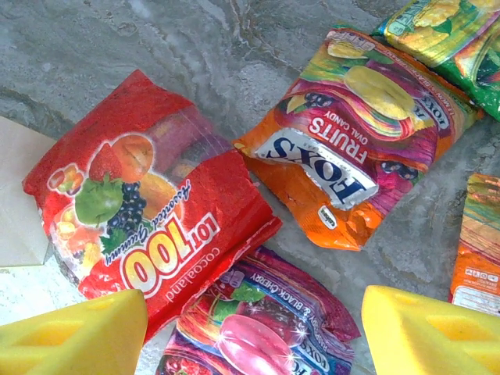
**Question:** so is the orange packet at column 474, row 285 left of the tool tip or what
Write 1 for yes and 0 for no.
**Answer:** 0

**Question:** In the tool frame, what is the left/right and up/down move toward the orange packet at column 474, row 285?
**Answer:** Right by 14.0 cm; down by 6.5 cm.

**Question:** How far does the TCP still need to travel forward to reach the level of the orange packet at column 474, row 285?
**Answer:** 7.6 cm.

